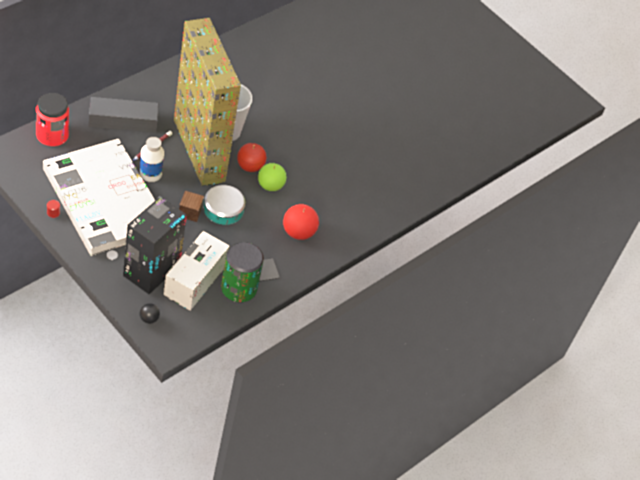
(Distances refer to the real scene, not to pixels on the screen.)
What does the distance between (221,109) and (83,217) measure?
0.36 m

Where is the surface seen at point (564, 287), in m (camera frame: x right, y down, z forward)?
(0.597, 0.116, 3.264)

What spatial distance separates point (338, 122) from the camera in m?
3.04

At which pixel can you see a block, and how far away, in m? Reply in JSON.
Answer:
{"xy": [123, 114], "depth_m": 2.889}

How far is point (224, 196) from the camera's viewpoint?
2.80 metres

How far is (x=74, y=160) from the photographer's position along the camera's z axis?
2810 mm

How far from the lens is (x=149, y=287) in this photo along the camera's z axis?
264.2cm

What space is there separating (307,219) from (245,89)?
1.129 ft

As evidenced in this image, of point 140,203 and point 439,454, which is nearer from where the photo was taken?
point 140,203

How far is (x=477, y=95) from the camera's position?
3163mm

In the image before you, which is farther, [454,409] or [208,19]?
[454,409]

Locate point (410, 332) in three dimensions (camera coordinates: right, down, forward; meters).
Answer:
(0.182, 0.186, 2.694)

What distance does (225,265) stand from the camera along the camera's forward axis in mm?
2632

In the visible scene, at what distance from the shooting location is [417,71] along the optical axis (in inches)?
125.20

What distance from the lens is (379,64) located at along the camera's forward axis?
317.4 centimetres

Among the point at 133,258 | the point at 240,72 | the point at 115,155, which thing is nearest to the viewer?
the point at 133,258

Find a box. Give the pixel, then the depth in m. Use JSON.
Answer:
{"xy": [153, 244], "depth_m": 2.535}

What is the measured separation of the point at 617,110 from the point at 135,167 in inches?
83.85

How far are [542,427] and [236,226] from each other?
4.135 feet
